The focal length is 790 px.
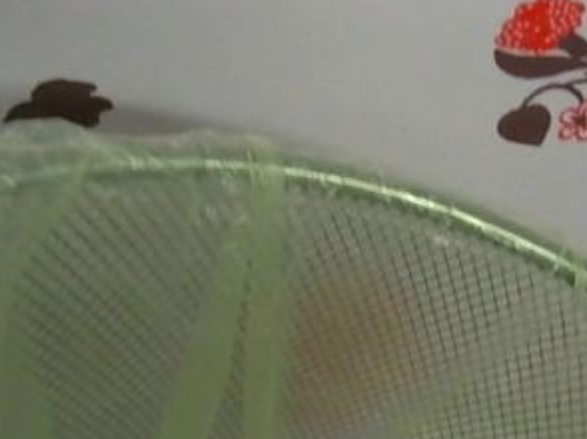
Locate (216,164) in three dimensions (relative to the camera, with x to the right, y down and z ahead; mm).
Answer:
(-17, -12, 177)

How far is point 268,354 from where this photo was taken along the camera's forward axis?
0.711 feet

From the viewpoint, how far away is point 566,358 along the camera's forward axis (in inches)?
7.72

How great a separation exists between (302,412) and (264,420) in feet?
0.04

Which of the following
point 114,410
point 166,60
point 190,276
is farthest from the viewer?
point 166,60

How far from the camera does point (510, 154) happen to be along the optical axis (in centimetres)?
31.7

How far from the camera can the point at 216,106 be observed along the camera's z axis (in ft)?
0.91

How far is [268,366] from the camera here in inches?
8.63

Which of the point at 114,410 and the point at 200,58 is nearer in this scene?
the point at 114,410

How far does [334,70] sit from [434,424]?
0.412ft

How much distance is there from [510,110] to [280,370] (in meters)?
0.15

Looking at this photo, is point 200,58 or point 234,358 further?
point 200,58

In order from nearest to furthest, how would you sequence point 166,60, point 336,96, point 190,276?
1. point 190,276
2. point 166,60
3. point 336,96

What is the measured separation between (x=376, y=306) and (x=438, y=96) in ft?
0.38

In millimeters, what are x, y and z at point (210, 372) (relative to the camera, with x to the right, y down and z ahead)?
(-23, 42, 218)

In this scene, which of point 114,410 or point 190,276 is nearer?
point 190,276

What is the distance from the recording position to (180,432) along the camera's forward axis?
0.751 ft

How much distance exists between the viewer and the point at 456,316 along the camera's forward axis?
0.20m

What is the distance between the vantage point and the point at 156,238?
7.53 inches

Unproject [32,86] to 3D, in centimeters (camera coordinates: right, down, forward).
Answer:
(-8.1, -4.1, 25.8)

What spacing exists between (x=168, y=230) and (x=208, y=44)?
0.299 ft

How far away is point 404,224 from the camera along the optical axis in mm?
193

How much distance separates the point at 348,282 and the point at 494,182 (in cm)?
14.7
